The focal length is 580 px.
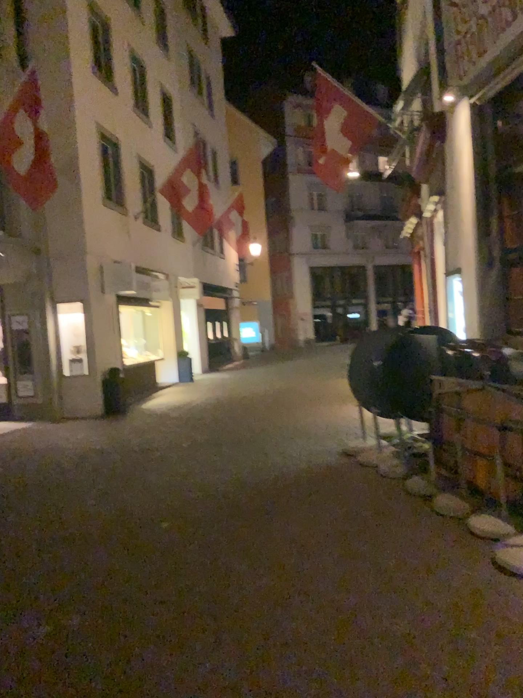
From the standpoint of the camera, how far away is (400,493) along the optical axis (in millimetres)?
4375

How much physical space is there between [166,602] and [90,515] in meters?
1.92

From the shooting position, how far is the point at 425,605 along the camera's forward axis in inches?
110

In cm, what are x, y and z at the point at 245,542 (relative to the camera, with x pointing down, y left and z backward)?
(133, 10, -385)

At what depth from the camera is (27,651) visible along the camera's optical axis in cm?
290

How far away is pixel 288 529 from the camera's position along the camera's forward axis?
4.00m

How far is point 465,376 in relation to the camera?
4492 mm

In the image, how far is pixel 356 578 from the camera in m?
3.17

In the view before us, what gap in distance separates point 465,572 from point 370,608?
597 mm

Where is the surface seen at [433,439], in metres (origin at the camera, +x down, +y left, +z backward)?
(0.80, -1.41, -4.75)

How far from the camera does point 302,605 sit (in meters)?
2.96

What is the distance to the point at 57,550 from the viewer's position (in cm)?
416

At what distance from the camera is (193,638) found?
281 centimetres

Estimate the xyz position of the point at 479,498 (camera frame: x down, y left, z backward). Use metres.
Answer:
(1.05, -1.46, -3.86)
